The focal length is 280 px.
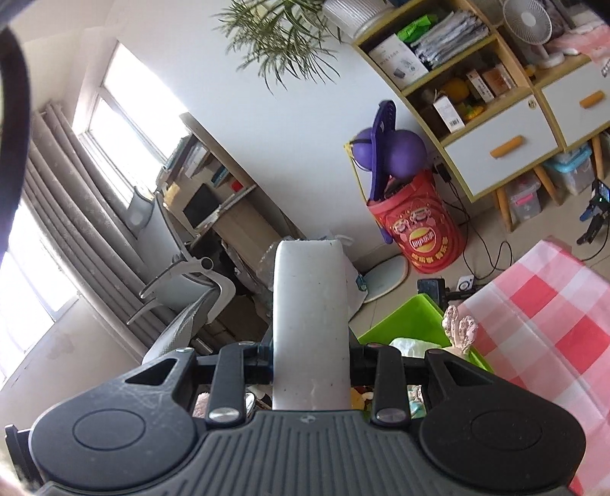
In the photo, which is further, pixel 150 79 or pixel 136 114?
pixel 136 114

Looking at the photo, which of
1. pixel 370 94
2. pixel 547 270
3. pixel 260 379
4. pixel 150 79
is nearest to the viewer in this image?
pixel 260 379

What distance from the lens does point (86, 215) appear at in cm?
141.0

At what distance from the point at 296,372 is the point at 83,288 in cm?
165.8

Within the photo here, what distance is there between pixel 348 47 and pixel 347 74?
0.109 meters

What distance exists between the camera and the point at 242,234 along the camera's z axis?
4.227ft

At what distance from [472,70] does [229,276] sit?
50.71 inches

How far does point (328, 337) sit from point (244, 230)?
126.4 cm

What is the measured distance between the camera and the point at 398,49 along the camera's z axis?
0.594m

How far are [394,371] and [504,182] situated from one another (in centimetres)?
87.6

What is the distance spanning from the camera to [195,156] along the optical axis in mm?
1300

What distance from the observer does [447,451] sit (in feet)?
0.135

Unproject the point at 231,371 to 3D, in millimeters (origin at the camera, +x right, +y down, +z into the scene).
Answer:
(-21, 30, 75)

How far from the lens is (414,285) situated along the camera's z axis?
40.86 inches

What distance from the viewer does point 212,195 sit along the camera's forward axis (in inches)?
61.68

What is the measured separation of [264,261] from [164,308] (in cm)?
75.8

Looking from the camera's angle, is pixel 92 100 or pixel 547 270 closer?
pixel 547 270

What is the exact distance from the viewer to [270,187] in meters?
1.312

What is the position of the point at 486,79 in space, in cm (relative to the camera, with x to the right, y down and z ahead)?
(56.4, -58.5, 61.6)

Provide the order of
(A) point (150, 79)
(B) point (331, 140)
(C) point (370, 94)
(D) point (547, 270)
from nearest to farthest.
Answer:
(D) point (547, 270) < (C) point (370, 94) < (B) point (331, 140) < (A) point (150, 79)

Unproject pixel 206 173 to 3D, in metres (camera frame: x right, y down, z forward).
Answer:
(-0.564, -0.517, 1.476)

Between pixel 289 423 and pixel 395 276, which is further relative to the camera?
pixel 395 276

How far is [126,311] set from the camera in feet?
4.411
